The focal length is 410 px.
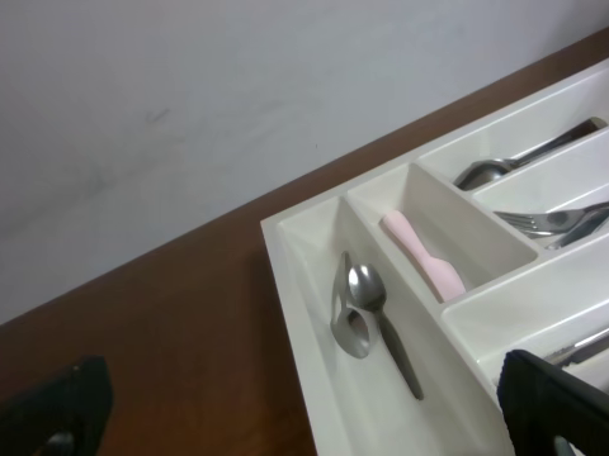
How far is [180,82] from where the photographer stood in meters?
0.544

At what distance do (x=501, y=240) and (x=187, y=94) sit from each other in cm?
43.5

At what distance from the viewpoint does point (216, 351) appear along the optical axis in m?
0.380

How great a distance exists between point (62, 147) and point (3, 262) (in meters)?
0.194

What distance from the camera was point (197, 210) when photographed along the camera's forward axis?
61.8cm

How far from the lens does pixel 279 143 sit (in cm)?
60.6

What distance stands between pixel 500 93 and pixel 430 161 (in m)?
0.269

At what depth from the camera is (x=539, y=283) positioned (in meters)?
0.256

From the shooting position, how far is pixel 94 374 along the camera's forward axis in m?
0.089

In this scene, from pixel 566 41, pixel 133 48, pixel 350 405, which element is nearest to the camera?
pixel 350 405

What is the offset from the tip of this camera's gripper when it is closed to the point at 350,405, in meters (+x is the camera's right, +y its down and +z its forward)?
(0.031, 0.083, 0.174)

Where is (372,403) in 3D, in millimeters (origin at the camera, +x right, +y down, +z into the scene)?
(45, 118, 274)

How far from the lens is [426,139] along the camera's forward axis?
56.9cm

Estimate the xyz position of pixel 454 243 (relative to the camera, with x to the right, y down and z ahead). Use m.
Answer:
(0.133, 0.014, 0.362)

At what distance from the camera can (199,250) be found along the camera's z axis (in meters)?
0.561

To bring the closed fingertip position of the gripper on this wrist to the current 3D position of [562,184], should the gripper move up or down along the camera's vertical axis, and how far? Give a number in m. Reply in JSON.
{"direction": "up", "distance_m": 0.072}

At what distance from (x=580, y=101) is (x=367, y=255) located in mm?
288

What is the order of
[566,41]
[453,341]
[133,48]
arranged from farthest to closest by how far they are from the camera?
[566,41] → [133,48] → [453,341]

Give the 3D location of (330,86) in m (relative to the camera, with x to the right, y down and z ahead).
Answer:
(0.037, -0.203, 0.590)

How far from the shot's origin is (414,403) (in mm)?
262

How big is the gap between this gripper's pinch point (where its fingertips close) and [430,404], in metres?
0.196

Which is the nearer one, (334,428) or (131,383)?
(334,428)

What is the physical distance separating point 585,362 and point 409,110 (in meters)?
0.473

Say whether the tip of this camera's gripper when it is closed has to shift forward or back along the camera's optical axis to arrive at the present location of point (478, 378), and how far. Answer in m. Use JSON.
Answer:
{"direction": "forward", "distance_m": 0.112}

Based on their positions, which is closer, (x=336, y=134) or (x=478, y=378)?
(x=478, y=378)

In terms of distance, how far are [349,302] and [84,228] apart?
0.432 m

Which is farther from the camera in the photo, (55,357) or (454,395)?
(55,357)
